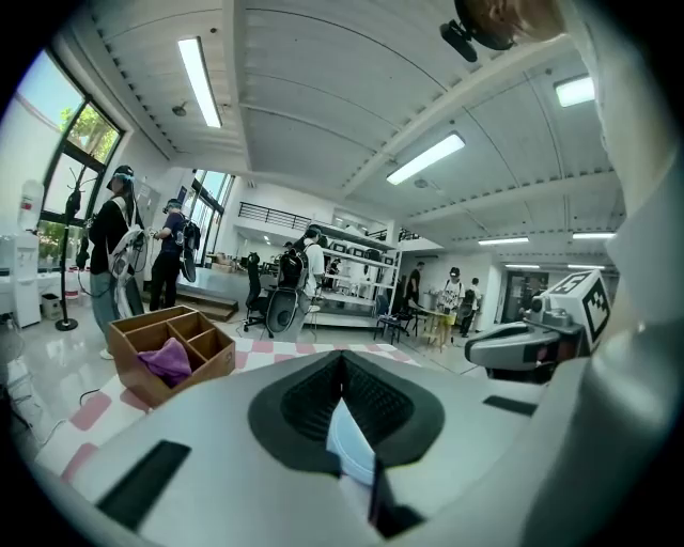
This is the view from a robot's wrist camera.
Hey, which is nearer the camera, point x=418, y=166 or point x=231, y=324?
point x=418, y=166
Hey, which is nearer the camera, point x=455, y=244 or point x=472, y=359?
point x=472, y=359
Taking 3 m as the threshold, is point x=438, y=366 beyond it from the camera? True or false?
False.
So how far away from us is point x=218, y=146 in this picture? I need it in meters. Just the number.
2.06
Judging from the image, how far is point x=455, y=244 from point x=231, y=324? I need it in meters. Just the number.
6.06
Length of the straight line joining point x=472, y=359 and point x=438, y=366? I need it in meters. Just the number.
2.67
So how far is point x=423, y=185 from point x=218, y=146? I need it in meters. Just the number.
3.56
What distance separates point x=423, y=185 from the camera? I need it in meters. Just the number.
1.96
